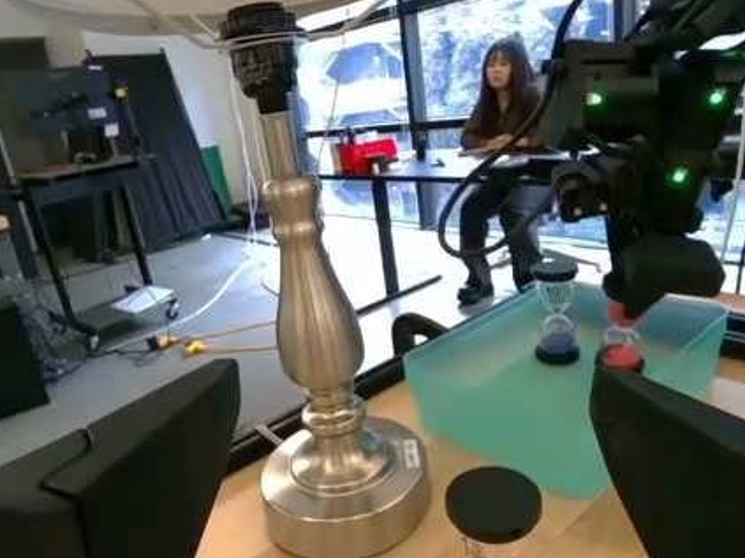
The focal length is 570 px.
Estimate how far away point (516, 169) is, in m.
2.07
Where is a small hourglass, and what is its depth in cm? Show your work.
Location: (555, 271)
Edges: (554, 261), (556, 363)
Size in pixels = √((556 − 554)² + (363 − 261)²) = 102 px
Physical size ≈ 10.7 cm
Distance = focal length × physical size / size in pixels = 570 × 10.7 / 102 = 59.8 cm
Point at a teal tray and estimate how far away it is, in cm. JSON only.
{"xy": [501, 403], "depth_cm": 43.0}
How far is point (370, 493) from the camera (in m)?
0.39
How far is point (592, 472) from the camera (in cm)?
39.9
